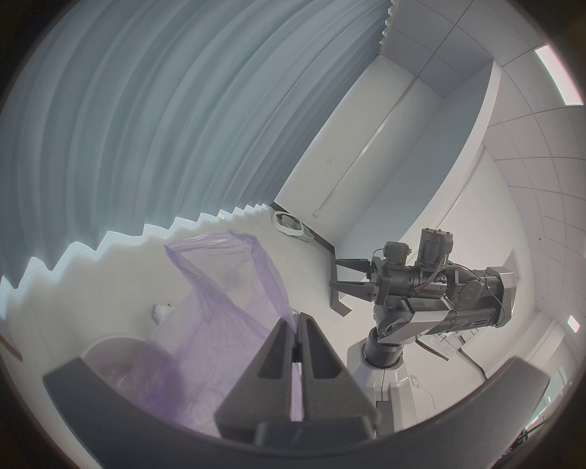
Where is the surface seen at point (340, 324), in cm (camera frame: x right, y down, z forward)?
(33.5, 63.3, 100.1)

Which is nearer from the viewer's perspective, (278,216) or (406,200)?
(406,200)

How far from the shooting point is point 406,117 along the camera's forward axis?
1492 millimetres

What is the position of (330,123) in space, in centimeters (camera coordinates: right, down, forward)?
(48.9, -145.8, 178.0)

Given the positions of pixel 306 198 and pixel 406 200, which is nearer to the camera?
pixel 406 200

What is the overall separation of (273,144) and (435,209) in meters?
1.244

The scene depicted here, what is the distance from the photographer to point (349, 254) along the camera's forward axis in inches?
60.90

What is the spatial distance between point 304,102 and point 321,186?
113.2cm

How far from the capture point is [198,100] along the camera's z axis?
455 millimetres

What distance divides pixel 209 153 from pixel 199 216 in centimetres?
49.3

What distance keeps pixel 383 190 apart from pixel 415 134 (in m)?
0.926

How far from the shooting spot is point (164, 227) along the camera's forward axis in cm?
70.9

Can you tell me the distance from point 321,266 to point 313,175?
3.933 ft

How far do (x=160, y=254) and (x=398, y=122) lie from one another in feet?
8.861

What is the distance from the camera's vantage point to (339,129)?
5.850ft

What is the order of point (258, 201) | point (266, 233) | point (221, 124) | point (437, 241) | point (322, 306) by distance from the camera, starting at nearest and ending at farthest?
point (437, 241), point (221, 124), point (322, 306), point (266, 233), point (258, 201)

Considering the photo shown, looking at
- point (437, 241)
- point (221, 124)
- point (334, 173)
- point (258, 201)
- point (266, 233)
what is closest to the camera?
point (437, 241)

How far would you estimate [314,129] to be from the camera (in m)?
1.643

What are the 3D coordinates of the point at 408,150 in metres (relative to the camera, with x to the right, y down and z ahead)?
(1.500, -1.100, 1.623)

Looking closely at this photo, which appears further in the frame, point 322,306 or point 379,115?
point 379,115

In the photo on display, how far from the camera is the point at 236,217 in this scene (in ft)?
4.528

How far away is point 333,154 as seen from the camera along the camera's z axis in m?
1.904

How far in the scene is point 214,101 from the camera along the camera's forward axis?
1.619 ft
